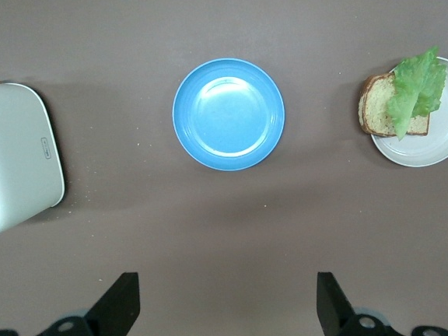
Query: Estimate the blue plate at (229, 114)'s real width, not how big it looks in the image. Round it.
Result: Just about 8 inches.
